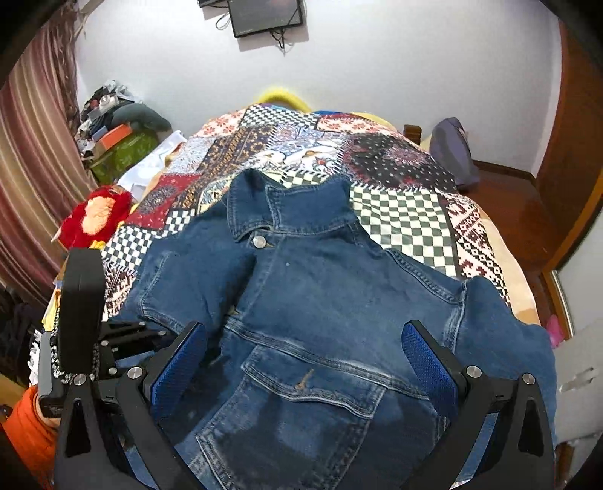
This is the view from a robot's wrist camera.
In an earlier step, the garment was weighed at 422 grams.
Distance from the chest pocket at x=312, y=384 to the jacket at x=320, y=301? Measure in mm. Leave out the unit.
97
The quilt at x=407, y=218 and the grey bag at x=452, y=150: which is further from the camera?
grey bag
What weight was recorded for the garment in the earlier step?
422 grams
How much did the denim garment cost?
The photo can't tell that
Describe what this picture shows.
A blue denim jacket is held up in front of two black gripper devices, with a patchwork-covered bed, a striped curtain and a pale wall behind it.
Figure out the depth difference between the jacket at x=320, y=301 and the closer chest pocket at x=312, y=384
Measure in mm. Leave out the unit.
74
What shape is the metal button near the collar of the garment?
Round
